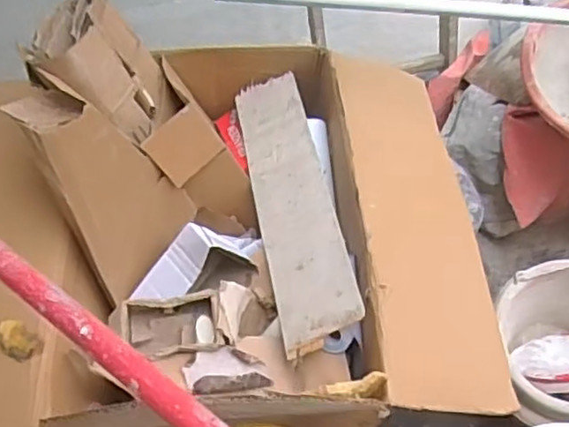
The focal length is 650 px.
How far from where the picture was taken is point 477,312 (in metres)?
0.942

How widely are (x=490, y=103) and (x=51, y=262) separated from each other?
0.903 m

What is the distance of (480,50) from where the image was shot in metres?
1.473

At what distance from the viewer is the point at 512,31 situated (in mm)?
1443

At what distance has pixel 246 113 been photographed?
1187 mm

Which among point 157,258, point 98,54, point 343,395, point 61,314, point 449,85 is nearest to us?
point 61,314

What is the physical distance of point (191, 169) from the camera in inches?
40.80

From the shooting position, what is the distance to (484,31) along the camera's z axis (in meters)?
1.476

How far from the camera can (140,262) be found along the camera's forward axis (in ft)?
3.353

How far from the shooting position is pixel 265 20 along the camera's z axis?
192.2 centimetres

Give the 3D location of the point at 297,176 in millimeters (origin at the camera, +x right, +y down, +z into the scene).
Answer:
(21, -60, 1045)

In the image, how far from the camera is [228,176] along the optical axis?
107.5cm

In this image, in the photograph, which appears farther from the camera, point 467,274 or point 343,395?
point 467,274

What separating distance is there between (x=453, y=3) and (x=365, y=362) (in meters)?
0.868

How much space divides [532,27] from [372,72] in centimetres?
32.8

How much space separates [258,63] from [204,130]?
0.267 meters

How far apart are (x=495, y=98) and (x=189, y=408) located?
3.491ft

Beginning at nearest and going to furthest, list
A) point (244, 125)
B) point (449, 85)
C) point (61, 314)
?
1. point (61, 314)
2. point (244, 125)
3. point (449, 85)

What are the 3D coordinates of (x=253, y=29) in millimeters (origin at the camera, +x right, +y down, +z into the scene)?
(-91, -545, 1930)

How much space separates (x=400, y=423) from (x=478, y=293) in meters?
0.330

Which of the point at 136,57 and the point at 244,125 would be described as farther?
the point at 244,125

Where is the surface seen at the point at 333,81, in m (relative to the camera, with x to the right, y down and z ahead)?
(0.085, -0.232, 1.138)

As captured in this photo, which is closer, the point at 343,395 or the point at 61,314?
the point at 61,314
